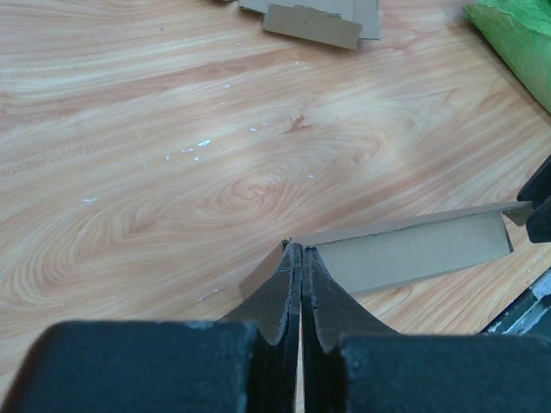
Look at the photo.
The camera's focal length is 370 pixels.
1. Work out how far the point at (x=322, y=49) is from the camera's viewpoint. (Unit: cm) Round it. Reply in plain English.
Seen from the camera, the point at (x=322, y=49) lies at a depth of 33 centimeters.
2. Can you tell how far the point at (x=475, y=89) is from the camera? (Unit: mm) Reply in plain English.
The distance between the lens and the point at (x=475, y=89) is 373 millimeters.
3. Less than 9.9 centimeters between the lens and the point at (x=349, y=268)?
No.
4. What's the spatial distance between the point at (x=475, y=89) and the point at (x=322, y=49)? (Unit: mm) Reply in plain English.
The point at (x=322, y=49) lies at a distance from the point at (x=475, y=89) of about 174 millimeters.
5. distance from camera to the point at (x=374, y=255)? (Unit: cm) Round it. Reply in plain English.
Along the camera's viewing axis, the point at (x=374, y=255) is 15 centimeters out.
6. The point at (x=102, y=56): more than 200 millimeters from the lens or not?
Yes.
